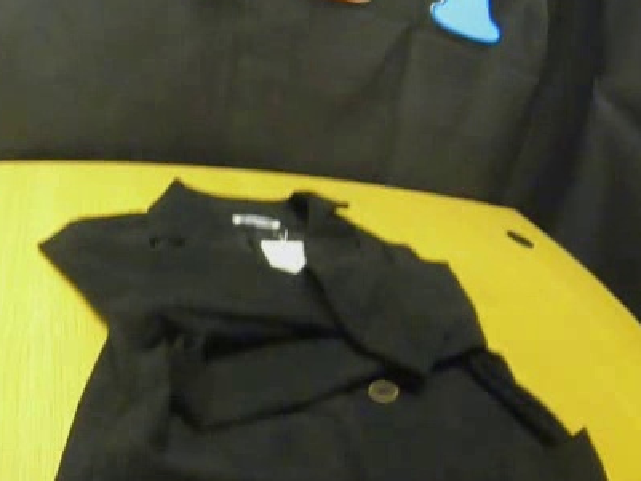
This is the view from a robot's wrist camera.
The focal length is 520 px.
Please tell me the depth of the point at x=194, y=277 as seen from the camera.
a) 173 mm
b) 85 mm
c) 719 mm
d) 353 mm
d
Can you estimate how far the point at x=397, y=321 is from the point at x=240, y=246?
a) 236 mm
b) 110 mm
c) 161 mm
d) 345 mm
c
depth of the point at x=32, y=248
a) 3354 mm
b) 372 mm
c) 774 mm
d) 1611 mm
b
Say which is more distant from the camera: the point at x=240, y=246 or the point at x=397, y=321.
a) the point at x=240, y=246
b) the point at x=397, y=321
a
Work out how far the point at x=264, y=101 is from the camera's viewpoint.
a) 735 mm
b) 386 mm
a
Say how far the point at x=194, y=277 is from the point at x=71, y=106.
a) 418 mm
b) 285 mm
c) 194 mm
a
